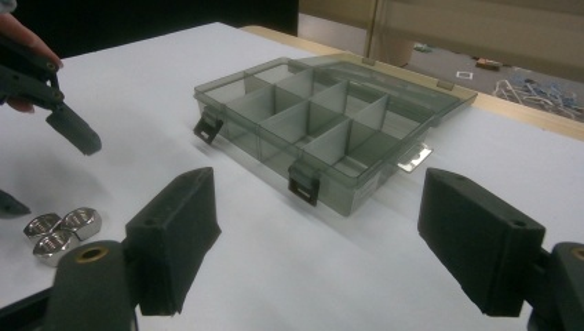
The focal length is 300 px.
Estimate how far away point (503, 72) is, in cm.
211.0
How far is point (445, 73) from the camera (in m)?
2.106
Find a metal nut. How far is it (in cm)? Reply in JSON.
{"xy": [54, 246], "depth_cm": 19.1}
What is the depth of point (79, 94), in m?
0.374
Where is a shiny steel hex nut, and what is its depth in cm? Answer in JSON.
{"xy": [81, 221], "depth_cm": 20.7}
